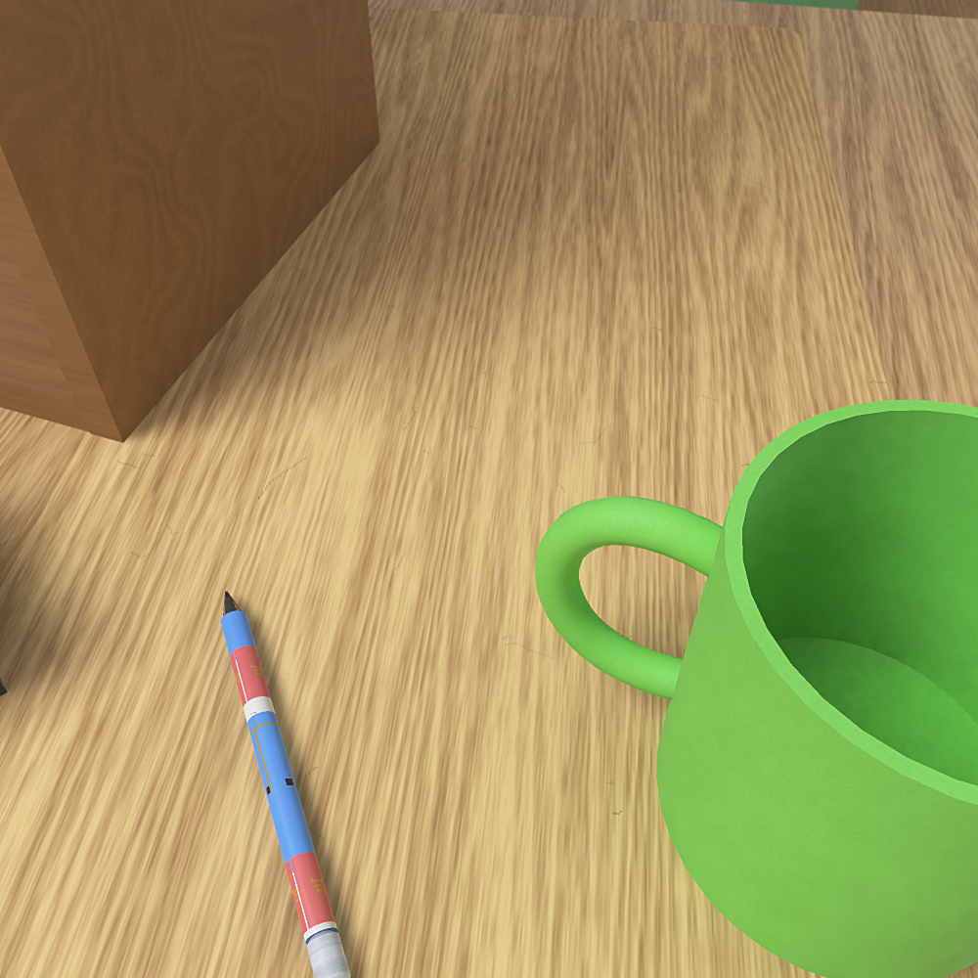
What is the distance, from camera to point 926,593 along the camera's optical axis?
224 mm

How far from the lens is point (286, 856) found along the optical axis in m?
0.21

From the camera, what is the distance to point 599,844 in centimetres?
21.6

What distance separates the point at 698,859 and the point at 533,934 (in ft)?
0.13

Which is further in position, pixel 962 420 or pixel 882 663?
pixel 882 663

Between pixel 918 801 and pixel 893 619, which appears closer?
pixel 918 801

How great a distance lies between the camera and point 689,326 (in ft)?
1.12

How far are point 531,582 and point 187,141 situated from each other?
173 mm

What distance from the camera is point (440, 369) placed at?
0.33 meters

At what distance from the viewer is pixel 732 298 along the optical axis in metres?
0.35

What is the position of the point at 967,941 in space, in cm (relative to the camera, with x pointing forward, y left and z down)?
(17.3, -8.8, 8.3)

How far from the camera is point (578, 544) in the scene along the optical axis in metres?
0.19

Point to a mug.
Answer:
[871,641]

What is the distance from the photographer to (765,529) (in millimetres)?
201

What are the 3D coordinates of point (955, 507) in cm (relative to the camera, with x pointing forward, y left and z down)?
(20.3, -10.1, 0.4)

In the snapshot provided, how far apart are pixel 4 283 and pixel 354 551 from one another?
0.17 meters

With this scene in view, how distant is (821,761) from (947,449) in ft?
0.26
